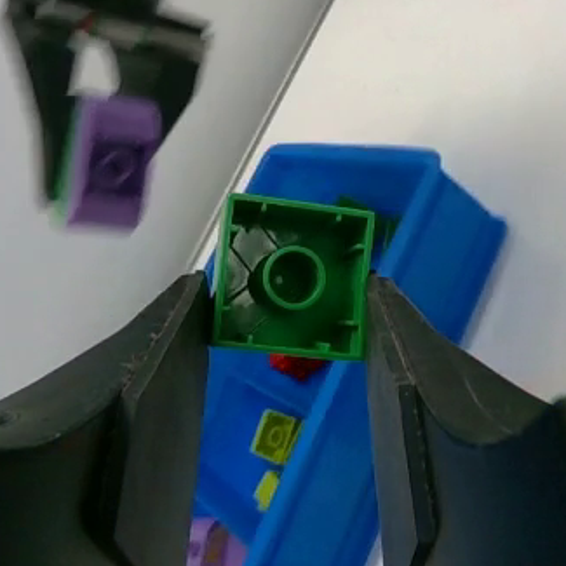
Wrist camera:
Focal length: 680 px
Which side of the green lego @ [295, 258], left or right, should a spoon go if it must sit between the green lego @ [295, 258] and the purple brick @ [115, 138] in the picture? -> left
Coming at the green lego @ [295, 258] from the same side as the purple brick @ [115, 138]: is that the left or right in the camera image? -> left
